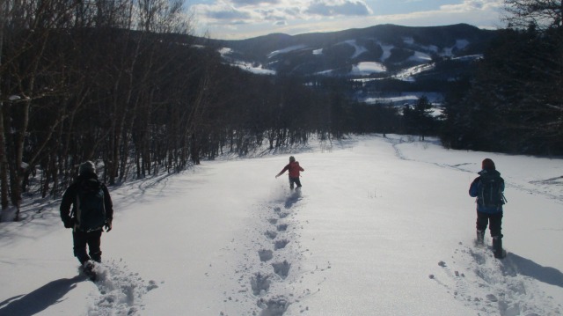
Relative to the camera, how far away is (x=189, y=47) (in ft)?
70.5

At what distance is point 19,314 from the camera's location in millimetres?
4297

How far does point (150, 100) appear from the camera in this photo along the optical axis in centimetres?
1902

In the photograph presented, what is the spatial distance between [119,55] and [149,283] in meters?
13.3

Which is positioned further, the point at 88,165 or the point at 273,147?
the point at 273,147

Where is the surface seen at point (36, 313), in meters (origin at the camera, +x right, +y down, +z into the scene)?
(-2.67, 1.69, 4.30)

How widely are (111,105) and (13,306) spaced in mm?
12892

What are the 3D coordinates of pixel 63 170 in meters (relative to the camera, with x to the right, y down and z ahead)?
(-10.43, 0.59, 18.91)

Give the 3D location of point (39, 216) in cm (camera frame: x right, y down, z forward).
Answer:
(-572, 137, 931)

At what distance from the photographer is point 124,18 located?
1558 cm

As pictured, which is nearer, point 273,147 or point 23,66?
point 23,66

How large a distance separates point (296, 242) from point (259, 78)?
62489 millimetres

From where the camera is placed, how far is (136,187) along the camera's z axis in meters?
14.4

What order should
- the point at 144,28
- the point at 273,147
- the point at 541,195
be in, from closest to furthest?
the point at 541,195 < the point at 144,28 < the point at 273,147

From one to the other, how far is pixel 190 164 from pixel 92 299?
2300 cm

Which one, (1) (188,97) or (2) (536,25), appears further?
(1) (188,97)

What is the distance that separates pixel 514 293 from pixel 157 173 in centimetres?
1870

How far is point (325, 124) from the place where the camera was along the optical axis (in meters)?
77.2

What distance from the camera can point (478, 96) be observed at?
4038 centimetres

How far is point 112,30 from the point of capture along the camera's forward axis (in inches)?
588

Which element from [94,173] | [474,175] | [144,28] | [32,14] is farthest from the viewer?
[474,175]

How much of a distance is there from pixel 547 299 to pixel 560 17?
15.5 metres

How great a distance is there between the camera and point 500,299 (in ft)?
15.8
